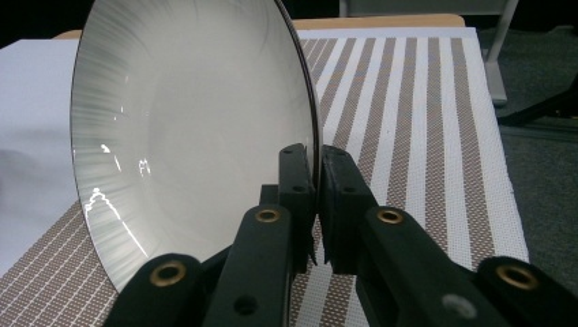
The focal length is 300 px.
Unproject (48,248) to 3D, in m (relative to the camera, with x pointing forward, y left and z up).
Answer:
(0.202, 0.165, -0.059)

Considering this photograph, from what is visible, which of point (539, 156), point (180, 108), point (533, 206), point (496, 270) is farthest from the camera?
point (539, 156)

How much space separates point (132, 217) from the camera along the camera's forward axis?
0.558 feet

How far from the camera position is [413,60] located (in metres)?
0.298

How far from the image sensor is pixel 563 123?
1.212m

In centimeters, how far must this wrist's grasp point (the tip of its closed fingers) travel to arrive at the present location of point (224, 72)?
6.1

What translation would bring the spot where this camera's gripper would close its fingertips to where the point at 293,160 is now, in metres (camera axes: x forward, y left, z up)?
(-0.017, 0.007, 0.008)

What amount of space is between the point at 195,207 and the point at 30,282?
0.125m

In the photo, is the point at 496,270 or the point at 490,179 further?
the point at 490,179

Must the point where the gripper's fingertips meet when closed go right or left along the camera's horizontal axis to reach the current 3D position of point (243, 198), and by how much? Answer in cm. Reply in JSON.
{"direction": "left", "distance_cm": 3.0}

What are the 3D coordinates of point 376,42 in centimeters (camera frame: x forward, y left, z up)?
(33.8, -10.1, 13.8)

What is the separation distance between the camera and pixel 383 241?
6.3cm

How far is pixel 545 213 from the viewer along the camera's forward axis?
95.0 cm

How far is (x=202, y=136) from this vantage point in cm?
15.5

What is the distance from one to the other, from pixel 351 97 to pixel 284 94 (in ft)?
0.581

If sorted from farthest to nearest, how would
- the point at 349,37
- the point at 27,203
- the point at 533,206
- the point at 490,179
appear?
the point at 533,206, the point at 349,37, the point at 27,203, the point at 490,179

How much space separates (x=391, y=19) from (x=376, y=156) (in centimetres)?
30.4

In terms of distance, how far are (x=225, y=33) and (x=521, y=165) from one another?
1332mm

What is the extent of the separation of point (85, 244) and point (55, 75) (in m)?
0.358

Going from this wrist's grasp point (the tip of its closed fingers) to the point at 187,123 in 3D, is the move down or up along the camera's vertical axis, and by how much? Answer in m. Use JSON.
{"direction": "up", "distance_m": 0.028}

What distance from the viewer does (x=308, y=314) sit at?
0.479 ft

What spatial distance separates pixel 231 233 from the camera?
0.147 m

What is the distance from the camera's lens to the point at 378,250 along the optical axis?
6.4cm

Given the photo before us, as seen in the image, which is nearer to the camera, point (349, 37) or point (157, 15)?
point (157, 15)

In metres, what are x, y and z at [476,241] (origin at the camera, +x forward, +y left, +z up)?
(0.159, -0.101, -0.042)

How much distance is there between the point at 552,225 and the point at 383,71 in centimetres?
100.3

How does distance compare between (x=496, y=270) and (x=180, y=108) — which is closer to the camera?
(x=496, y=270)
